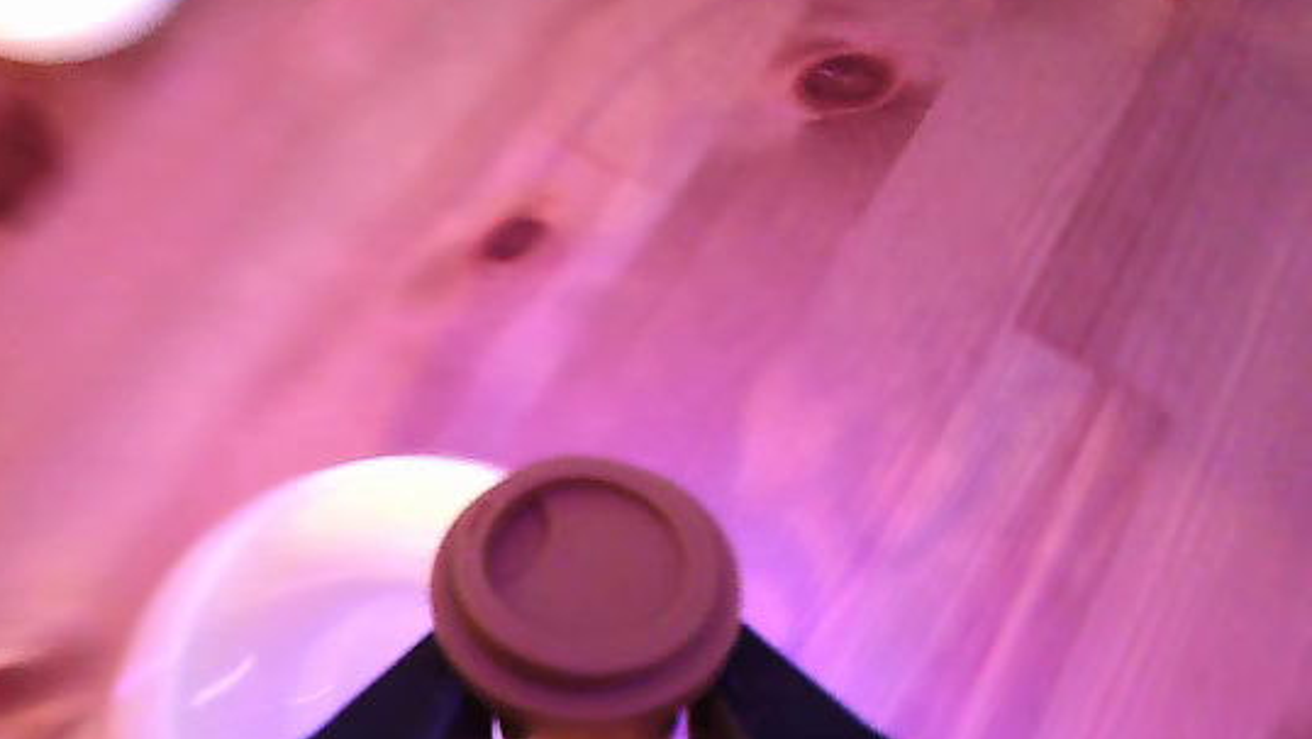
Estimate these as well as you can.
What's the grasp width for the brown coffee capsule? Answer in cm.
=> 2.7 cm
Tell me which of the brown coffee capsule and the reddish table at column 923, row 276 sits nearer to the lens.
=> the brown coffee capsule
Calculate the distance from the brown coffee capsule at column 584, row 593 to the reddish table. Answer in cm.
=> 22.4 cm
